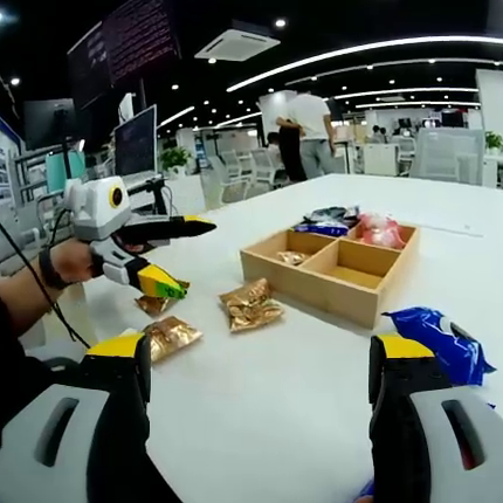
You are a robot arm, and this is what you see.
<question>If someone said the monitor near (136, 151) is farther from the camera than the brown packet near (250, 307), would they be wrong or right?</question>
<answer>Right</answer>
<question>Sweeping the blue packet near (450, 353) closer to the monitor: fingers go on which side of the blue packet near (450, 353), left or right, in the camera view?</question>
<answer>Right</answer>
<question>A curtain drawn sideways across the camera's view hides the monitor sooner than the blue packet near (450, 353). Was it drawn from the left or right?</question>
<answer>Left</answer>
